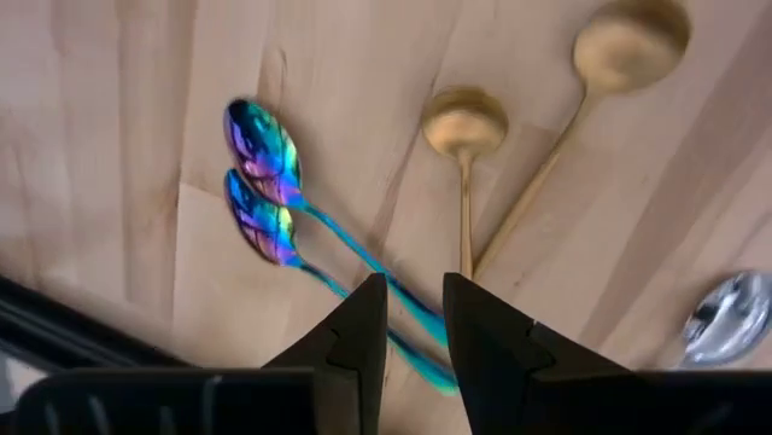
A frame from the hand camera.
Input: So if I just push forward from here, do I pass within 5 centimeters of the gold spoon near (631, 42)? (yes/no)
Output: no
Input: How much should the hand move in the plane at right angles to the fingers to point right at the rainbow spoon near (261, 144)? Use a full sentence.
Output: To line the gripper up with the rainbow spoon near (261, 144), it should move 7.8 centimeters left and 1.9 centimeters up.
Input: What distance is the iridescent spoon near (263, 219) from the robot's fingertips? Use a full sentence.
Output: Right now, the iridescent spoon near (263, 219) is 14.4 centimeters from the gripper tips.
Input: How far in front of the end effector tip, along its axis, is the gold spoon near (631, 42)? Use a full sentence.
Output: Counting only the direction the gripper points, the gold spoon near (631, 42) is ahead of the jaw tips by 6.9 centimeters.
Input: How far does the TCP still need to travel forward to reach the level of the rainbow spoon near (261, 144)? Use a full sentence.
Output: The approach depth from the fingertips to the rainbow spoon near (261, 144) is about 11.8 centimeters.
